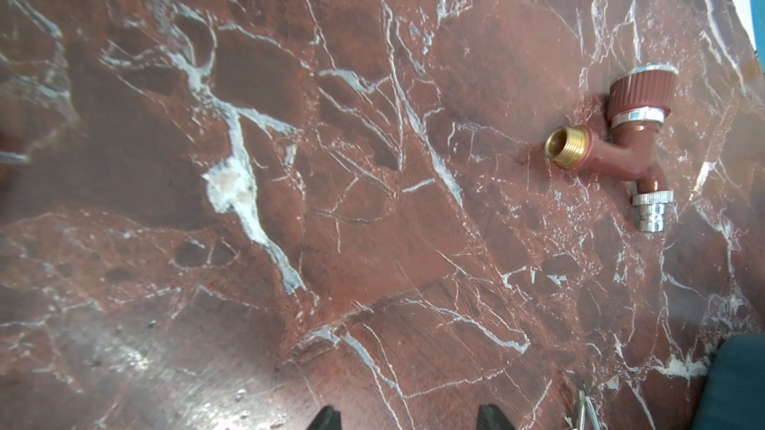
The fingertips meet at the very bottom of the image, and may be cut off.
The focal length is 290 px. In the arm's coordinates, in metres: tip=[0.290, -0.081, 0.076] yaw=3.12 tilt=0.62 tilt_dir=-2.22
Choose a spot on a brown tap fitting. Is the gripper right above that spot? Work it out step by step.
Brown tap fitting: pixel (575, 148)
Going straight down, the gripper lands at: (361, 356)
Error right in the picture ≈ 0.131 m
Error up in the picture ≈ 0.116 m
Picture right, in the arm's axes = (cos(yaw), sin(yaw)) = (cos(3.12), sin(3.12)) = (-1.000, 0.022)
Picture up, in the arm's axes = (-sin(yaw), cos(yaw)) = (-0.022, -1.000)
Move = error right × picture right + error up × picture up = 0.131 × (-1.000, 0.022) + 0.116 × (-0.022, -1.000) = (-0.134, -0.113) m
New position = tip + move = (0.290, -0.081) + (-0.134, -0.113) = (0.156, -0.194) m
Length of the move = √((-0.134)² + (-0.113)²) = 0.175 m
Lined up (within 0.02 m)? 0.175 ≥ 0.02, so no
